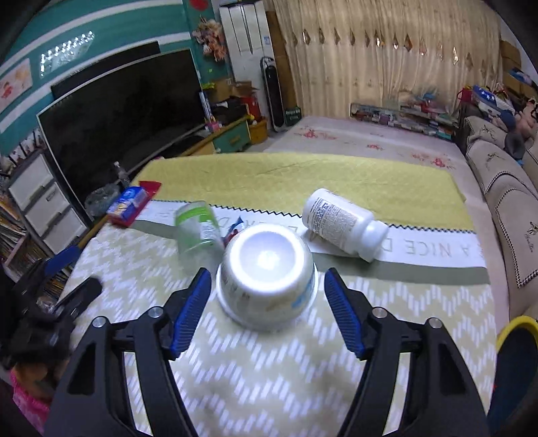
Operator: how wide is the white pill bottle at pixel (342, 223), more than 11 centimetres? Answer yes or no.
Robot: No.
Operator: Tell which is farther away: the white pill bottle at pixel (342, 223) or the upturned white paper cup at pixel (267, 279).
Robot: The white pill bottle.
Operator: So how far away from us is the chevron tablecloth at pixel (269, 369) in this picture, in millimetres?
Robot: About 136 millimetres.
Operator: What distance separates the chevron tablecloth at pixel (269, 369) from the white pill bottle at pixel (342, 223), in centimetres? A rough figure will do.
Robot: About 15 centimetres.
